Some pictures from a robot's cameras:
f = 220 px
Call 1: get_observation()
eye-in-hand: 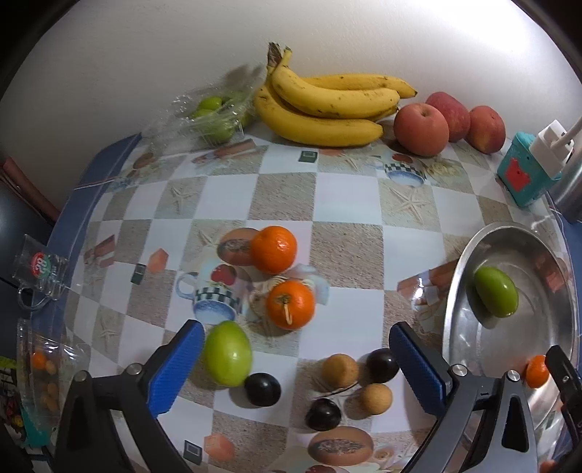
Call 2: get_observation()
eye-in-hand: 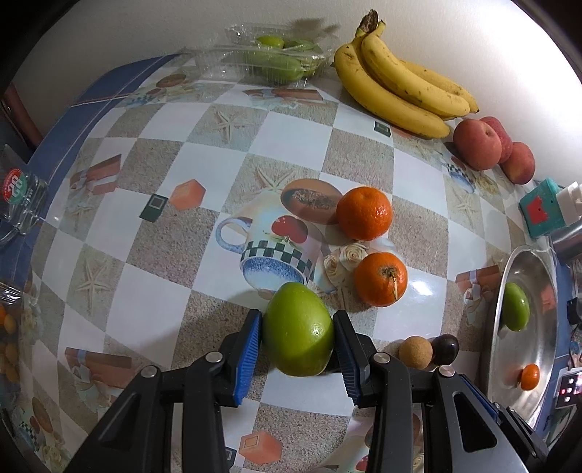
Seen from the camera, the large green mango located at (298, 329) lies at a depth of 4 inches.
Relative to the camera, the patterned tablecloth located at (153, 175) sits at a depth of 7 inches.
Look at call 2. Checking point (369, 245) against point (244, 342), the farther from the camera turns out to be point (369, 245).
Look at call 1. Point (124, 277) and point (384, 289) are 11 inches apart.
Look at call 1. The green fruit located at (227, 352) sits 5 inches from the camera.
